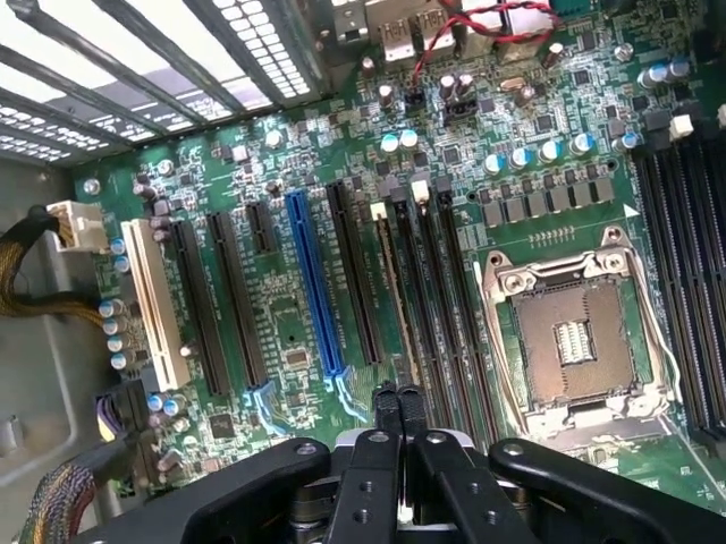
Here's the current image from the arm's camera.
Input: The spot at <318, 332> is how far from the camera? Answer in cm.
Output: Somewhere near 21.4 cm.
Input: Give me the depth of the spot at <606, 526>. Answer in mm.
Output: Close to 83 mm.
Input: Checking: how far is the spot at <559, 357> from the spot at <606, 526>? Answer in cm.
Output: Roughly 13.9 cm in a straight line.
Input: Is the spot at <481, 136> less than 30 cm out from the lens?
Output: yes
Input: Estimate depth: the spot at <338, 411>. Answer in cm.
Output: About 22.6 cm.
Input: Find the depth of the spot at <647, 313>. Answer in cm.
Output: The depth is 20.9 cm.
